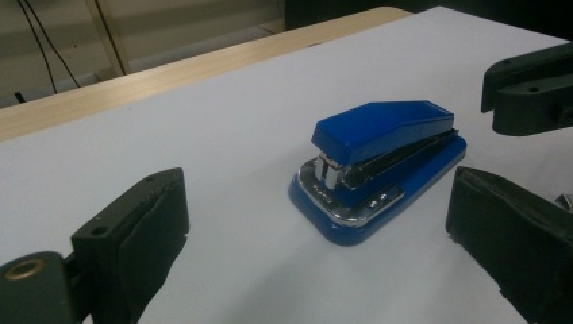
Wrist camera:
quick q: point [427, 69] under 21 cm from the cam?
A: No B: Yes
A
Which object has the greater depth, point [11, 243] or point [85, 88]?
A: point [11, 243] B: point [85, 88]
B
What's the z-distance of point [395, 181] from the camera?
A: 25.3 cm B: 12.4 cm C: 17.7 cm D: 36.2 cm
C
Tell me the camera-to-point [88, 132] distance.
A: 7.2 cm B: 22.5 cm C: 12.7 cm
B
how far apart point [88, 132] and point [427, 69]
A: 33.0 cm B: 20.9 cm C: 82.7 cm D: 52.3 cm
A
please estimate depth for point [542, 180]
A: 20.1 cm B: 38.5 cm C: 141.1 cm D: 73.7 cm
A
